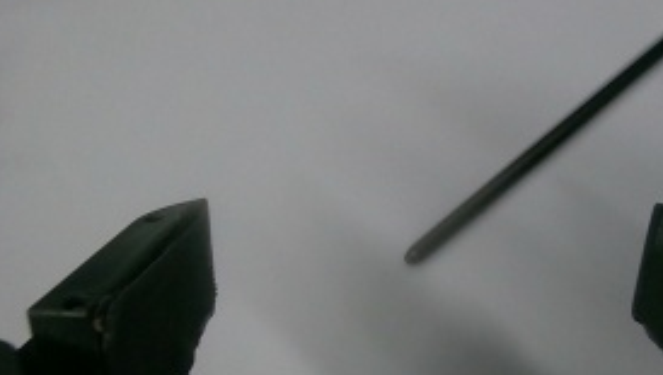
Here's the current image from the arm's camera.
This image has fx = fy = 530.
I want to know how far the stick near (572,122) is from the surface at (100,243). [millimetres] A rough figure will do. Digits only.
174
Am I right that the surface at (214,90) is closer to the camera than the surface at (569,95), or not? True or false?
false
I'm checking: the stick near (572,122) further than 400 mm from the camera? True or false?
false
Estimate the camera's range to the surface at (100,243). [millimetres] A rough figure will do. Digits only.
204
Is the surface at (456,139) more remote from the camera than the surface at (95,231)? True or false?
false
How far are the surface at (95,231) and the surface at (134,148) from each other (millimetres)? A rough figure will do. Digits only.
37
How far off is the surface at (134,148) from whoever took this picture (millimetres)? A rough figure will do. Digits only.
223
